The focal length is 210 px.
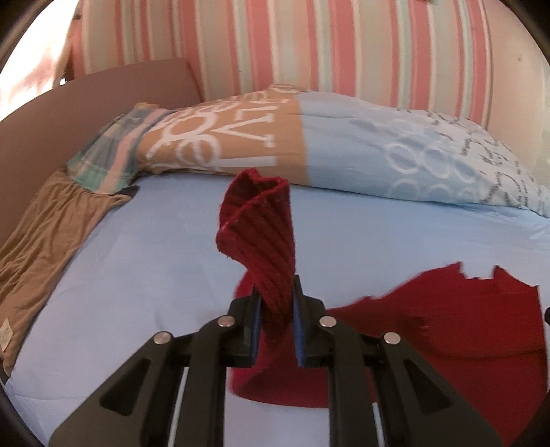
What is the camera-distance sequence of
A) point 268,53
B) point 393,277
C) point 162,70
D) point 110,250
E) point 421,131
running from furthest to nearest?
point 268,53 → point 162,70 → point 421,131 → point 110,250 → point 393,277

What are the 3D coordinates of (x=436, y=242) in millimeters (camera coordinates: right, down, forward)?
(322, 33, 336)

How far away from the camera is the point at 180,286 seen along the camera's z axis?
1.014 ft

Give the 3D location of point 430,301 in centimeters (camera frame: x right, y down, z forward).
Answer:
(22.6, 10.9, 23.3)

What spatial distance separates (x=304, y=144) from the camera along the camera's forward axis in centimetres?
45.4

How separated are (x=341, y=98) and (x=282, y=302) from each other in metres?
0.806

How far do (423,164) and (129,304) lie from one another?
2.187 feet

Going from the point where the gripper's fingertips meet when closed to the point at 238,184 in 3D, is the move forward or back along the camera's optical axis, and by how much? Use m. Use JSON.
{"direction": "back", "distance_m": 0.042}

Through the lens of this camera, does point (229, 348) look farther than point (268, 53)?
No

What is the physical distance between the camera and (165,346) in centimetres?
5.9

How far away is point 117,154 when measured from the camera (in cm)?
60.5

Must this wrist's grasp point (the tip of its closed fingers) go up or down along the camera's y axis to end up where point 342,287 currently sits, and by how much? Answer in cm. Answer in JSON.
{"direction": "down", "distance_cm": 5.5}

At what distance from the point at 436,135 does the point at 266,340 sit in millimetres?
706

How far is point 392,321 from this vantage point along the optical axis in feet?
0.732

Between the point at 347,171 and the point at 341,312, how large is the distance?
0.315 m

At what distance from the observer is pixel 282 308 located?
0.099 m

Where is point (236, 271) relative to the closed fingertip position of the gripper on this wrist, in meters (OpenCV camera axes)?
(-0.062, 0.037, 0.201)

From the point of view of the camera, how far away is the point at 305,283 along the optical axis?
305 millimetres

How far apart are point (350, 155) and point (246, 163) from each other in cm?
24.6

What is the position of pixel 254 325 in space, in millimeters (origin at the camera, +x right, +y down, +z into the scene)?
(-8, 39, 78)

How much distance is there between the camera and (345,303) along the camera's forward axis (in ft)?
0.893

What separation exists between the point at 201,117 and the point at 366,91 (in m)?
1.083

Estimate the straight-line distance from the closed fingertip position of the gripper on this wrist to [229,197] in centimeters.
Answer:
6.5

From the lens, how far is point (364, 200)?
0.454m

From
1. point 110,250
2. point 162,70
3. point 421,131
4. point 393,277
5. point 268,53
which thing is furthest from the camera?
point 268,53

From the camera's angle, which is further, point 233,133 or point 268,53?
point 268,53
